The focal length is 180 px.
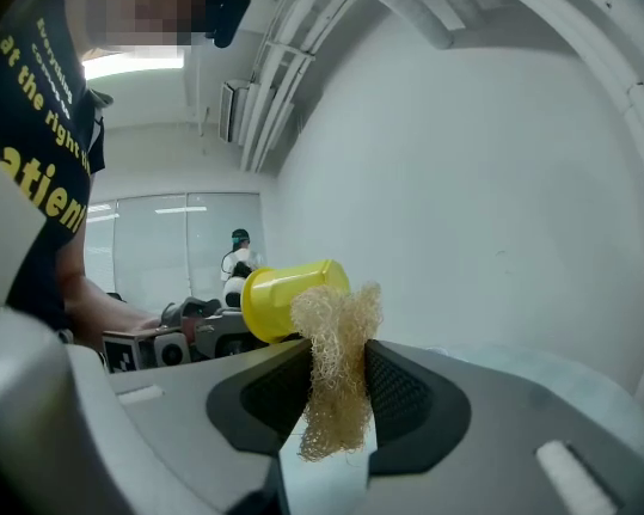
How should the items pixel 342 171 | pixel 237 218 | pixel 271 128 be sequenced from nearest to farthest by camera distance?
pixel 342 171, pixel 271 128, pixel 237 218

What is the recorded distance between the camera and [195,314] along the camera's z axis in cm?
18.2

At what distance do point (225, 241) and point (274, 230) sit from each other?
2.540ft

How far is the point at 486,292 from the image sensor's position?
0.517 m

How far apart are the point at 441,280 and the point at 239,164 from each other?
125.69 inches

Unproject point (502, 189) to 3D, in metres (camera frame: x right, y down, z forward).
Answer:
(0.623, -0.238, 0.423)

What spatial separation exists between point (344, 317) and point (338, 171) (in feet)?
4.519

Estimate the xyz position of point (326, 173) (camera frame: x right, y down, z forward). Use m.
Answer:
(0.031, -0.715, 1.452)

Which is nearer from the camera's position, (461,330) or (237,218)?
(461,330)

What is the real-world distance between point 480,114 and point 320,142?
4.401 ft

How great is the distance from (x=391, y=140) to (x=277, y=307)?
1.041 m

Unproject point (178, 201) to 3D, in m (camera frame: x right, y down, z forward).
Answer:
(-2.118, -0.795, 2.243)

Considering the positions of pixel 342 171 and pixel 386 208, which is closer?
pixel 386 208

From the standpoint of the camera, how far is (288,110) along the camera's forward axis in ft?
5.489

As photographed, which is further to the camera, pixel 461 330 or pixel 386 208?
pixel 386 208

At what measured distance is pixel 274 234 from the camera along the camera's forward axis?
286.8 centimetres

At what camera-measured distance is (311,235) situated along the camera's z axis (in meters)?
1.823

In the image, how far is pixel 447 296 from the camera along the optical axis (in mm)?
669

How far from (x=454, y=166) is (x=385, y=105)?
1.951 feet

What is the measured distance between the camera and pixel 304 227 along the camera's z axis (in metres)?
1.971

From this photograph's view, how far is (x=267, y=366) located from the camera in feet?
0.252

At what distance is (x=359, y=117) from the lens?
1015 mm

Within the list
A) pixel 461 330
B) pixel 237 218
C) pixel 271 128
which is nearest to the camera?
pixel 461 330
